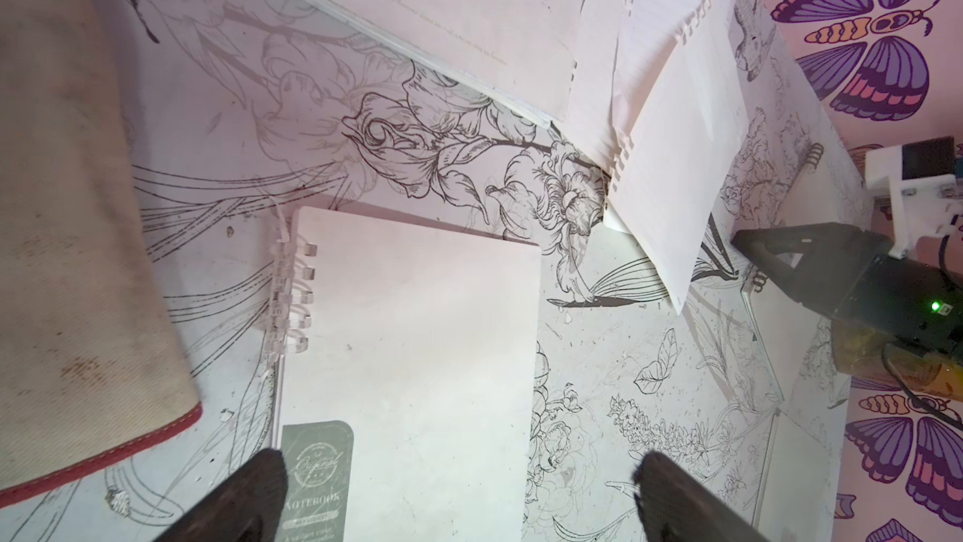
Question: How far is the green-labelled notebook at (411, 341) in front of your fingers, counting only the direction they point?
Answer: 9.0 cm

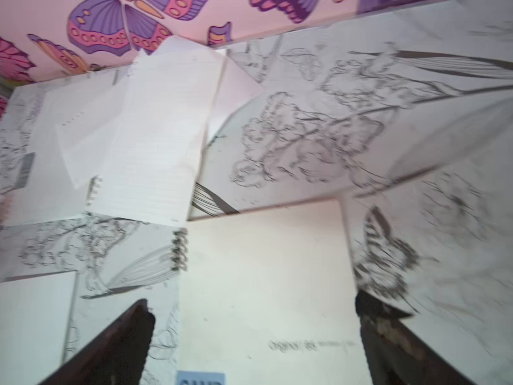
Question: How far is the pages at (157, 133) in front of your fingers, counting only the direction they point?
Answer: 27.0 cm

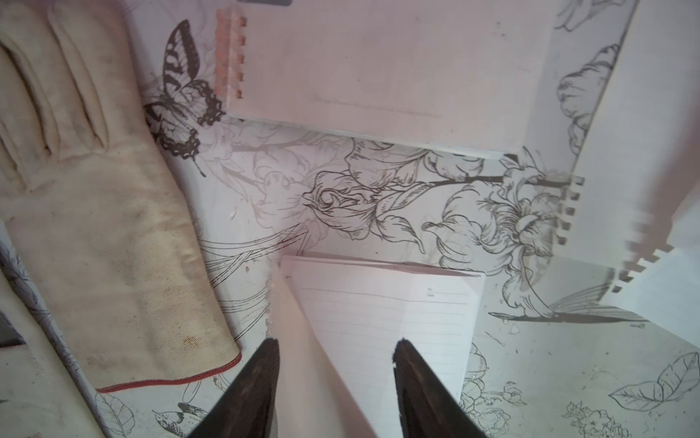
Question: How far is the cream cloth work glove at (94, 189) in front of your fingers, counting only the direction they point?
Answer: 8.0 cm

